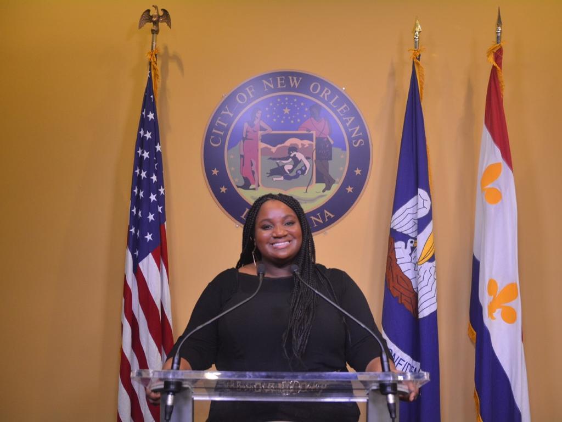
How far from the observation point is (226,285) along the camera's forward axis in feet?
8.01

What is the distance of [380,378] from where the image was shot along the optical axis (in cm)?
165

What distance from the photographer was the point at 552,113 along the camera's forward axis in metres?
3.60

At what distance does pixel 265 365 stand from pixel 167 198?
5.37ft

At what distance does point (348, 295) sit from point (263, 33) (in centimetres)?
188

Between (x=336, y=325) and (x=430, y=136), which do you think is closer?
(x=336, y=325)

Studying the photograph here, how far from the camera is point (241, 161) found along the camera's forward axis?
359cm

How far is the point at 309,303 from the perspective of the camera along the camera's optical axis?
2.30m

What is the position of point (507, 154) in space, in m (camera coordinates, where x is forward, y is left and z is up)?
(3.35, -1.14, 0.28)

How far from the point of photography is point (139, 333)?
330cm

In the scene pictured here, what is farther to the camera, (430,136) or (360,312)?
(430,136)

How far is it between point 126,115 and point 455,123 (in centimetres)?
181

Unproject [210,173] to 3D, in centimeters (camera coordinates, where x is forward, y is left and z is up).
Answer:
(360, 38, 20)

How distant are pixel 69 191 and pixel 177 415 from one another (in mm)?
2163

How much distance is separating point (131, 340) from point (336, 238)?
3.85ft

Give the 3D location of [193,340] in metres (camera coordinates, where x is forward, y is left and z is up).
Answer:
(2.30, 0.30, -0.45)

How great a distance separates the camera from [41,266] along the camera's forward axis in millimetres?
3611

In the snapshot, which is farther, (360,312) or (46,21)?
(46,21)

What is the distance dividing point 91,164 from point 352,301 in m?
1.92

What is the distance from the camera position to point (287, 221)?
2.49 meters

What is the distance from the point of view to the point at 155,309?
334 cm
